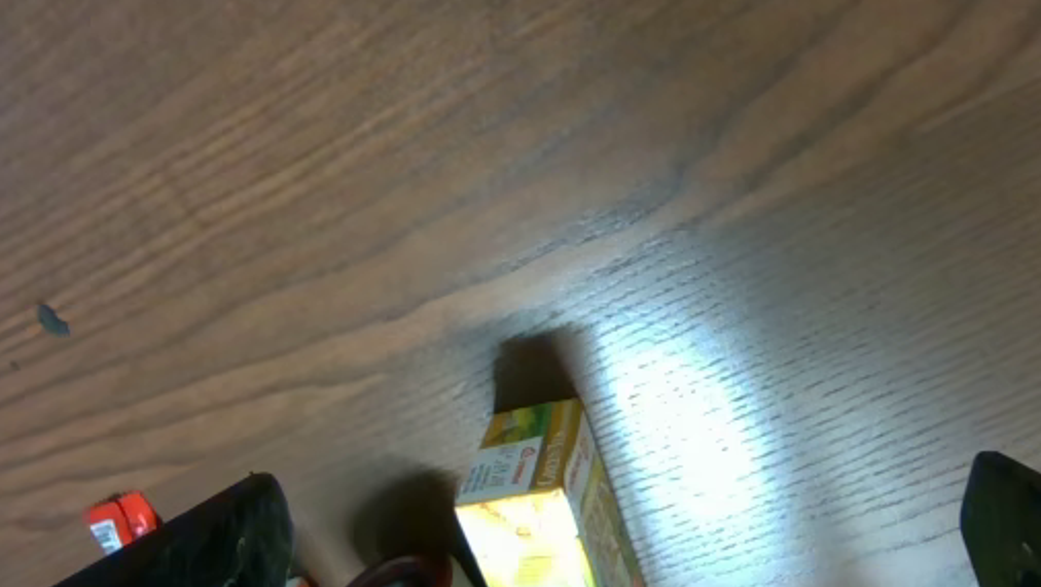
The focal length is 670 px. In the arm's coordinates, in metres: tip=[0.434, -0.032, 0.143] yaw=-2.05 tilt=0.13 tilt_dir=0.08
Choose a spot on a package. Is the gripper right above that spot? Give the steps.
Package: at (537, 505)
Where the gripper would land: (642, 242)
Offset right in the image ≈ -0.031 m
Offset up in the image ≈ -0.075 m
Image right, in the arm's axes = (cos(yaw), sin(yaw)) = (cos(-2.05), sin(-2.05)) = (-0.461, -0.887)
Image up, in the arm's axes = (-sin(yaw), cos(yaw)) = (0.887, -0.461)
Move = offset right × image right + offset up × image up = -0.031 × (-0.461, -0.887) + (-0.075) × (0.887, -0.461) = (-0.052, 0.062) m
New position = tip + move = (0.434, -0.032) + (-0.052, 0.062) = (0.382, 0.030) m
Distance to move = √((-0.052)² + 0.062²) = 0.081 m
Lined up (within 0.02 m)? 0.081 ≥ 0.02, so no
